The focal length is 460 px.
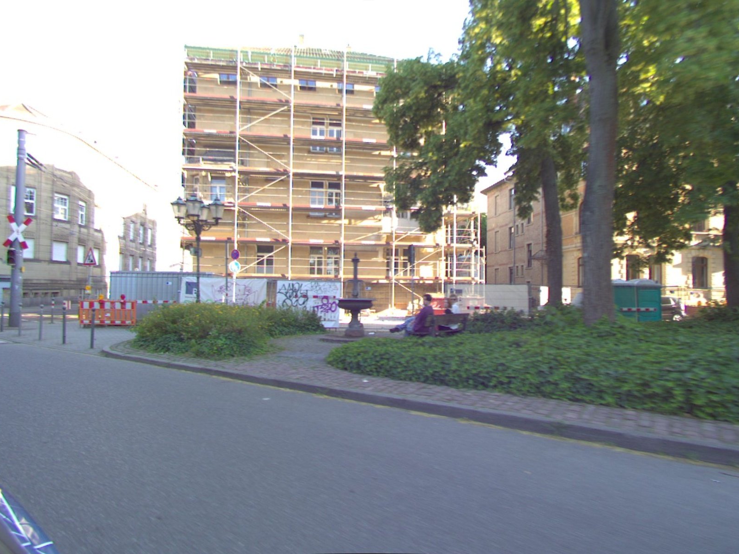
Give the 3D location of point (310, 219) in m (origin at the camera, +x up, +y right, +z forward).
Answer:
(3.43, -3.65, 28.47)

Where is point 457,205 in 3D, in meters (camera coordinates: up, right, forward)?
(2.14, 2.72, 14.18)

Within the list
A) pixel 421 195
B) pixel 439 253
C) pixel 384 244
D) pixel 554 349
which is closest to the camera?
pixel 554 349

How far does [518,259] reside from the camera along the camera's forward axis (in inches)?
1777

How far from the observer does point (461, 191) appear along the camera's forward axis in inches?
492

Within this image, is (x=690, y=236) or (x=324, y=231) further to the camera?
(x=324, y=231)

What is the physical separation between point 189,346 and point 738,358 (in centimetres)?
928

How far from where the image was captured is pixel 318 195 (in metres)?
28.8

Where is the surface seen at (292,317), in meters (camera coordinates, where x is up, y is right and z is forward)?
(-1.25, -2.47, 14.73)

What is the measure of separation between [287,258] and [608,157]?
2220 centimetres

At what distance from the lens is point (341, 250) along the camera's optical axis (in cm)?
2832

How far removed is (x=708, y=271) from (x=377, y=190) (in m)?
24.3

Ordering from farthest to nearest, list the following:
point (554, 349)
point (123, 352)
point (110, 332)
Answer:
point (110, 332) → point (123, 352) → point (554, 349)

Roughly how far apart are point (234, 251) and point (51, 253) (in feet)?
84.2

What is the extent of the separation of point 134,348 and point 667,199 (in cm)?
1630

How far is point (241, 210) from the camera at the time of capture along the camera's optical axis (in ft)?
90.1

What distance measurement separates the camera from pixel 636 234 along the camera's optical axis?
31.3 metres

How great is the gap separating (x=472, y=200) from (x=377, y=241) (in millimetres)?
13119

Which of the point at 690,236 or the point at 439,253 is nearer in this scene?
the point at 690,236

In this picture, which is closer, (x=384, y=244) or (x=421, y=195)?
(x=421, y=195)

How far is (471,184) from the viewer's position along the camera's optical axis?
15.8 meters

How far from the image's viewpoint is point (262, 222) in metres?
28.1

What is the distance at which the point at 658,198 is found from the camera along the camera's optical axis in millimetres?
14789
